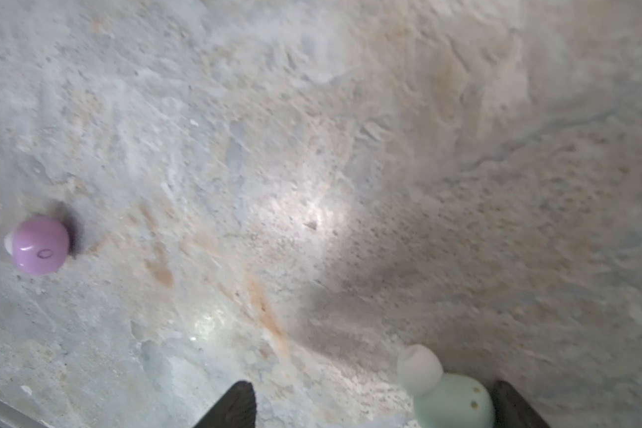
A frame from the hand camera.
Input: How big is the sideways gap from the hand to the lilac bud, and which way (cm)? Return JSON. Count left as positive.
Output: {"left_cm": 11.7}
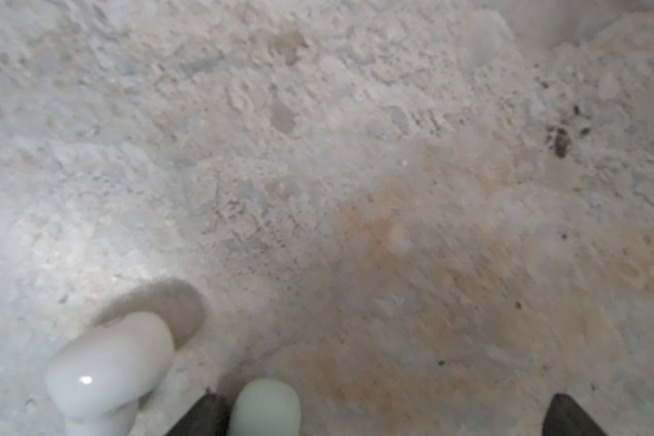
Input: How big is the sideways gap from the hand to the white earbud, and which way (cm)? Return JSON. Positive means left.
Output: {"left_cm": 5.0}
